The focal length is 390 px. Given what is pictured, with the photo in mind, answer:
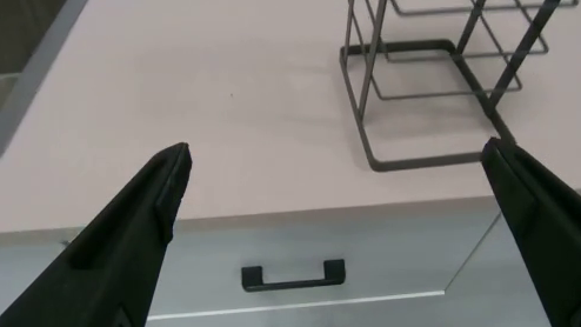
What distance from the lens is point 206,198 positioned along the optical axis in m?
0.306

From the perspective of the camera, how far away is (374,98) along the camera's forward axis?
36.8 cm

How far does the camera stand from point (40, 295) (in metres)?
0.074

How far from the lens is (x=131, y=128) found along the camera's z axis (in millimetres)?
357

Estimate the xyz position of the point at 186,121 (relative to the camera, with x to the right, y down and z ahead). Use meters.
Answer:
(-0.096, -0.039, 0.360)

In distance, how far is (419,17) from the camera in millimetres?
463

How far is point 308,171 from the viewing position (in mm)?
317

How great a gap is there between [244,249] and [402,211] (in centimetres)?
15.1

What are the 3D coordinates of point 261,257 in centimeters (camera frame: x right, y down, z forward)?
(-2.8, 9.0, 36.9)

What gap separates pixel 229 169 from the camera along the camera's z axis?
1.056ft

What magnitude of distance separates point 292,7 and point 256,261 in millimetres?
313

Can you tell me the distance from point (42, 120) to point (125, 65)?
99 millimetres

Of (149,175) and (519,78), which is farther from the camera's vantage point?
(519,78)

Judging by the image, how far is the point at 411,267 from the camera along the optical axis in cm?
41.0

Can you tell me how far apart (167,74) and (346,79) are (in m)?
0.184

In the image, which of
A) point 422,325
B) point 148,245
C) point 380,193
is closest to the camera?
point 148,245

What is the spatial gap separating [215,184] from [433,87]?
23.1 centimetres

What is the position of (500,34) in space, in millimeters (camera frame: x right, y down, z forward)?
(244, -150, 433)

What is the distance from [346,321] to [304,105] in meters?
0.332

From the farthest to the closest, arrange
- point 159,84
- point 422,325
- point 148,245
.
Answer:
point 422,325 → point 159,84 → point 148,245

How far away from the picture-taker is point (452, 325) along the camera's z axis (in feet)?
1.888

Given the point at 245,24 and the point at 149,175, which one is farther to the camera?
the point at 245,24

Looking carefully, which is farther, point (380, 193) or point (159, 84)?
point (159, 84)
